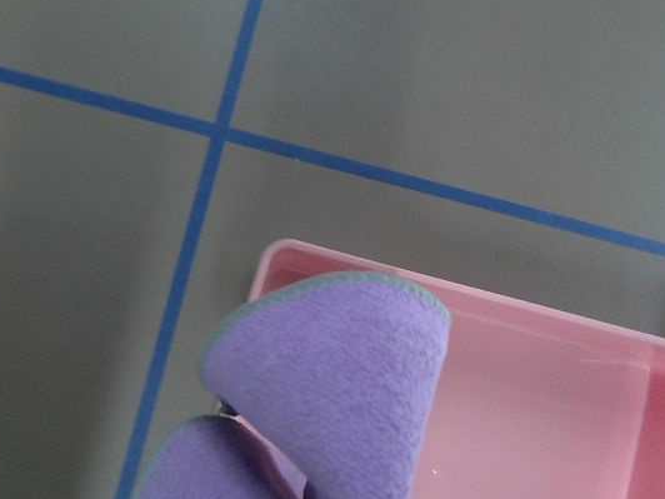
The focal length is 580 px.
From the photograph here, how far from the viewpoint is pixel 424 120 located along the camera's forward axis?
1.402ft

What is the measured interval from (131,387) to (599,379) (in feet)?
1.112

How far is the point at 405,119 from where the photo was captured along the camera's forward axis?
42.5cm

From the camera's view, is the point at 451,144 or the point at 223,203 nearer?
the point at 223,203

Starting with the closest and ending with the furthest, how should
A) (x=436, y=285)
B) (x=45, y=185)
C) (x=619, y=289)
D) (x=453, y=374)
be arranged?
(x=436, y=285)
(x=45, y=185)
(x=453, y=374)
(x=619, y=289)

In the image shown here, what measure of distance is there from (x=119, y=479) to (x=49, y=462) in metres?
0.046

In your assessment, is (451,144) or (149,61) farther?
(451,144)

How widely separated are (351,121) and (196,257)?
0.146 m

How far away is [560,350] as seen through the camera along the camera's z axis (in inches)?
17.03

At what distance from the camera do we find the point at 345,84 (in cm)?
41.8

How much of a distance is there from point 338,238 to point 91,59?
0.208 meters

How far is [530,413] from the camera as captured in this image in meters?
0.426

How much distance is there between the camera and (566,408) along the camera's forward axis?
1.416ft

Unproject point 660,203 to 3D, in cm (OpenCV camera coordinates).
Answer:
(25.7, -3.6, 45.8)

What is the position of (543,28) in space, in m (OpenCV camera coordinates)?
(0.162, -0.170, 0.447)

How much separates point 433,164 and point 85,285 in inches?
10.14

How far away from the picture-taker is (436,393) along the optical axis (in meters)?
0.414

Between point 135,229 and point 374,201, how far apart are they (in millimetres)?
167

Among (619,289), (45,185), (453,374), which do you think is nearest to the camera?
(45,185)

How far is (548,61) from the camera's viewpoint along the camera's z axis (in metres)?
0.447

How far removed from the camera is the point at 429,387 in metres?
0.157

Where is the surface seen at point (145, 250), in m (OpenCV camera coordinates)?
(-0.127, 0.001, 0.389)

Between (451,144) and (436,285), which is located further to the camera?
(451,144)
